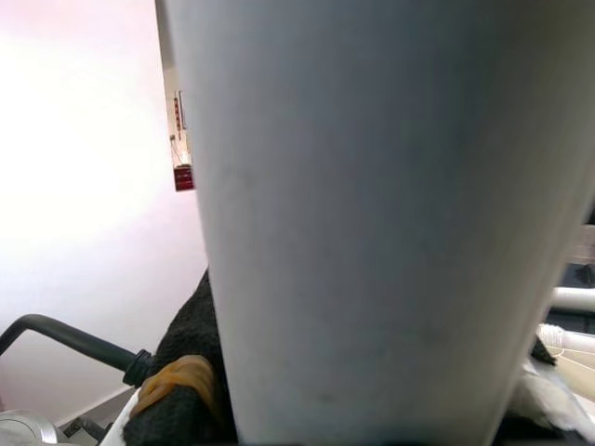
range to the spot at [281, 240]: 56 millimetres
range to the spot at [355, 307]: 56 millimetres
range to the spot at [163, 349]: 72 millimetres
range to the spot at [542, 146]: 50 millimetres
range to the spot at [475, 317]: 57 millimetres
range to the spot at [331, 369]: 61 millimetres
